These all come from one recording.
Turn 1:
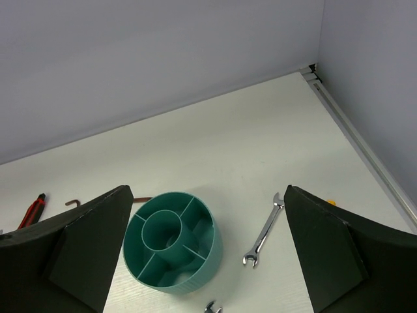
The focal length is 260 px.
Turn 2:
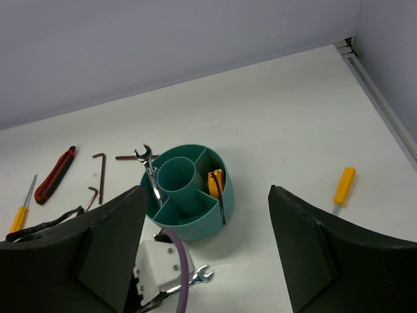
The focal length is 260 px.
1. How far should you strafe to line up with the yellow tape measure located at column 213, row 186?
10mm right
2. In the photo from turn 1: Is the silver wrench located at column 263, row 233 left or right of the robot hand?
right
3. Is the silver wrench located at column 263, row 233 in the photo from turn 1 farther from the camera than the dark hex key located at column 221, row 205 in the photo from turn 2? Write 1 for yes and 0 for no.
1
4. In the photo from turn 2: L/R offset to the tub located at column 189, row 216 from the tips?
29mm left
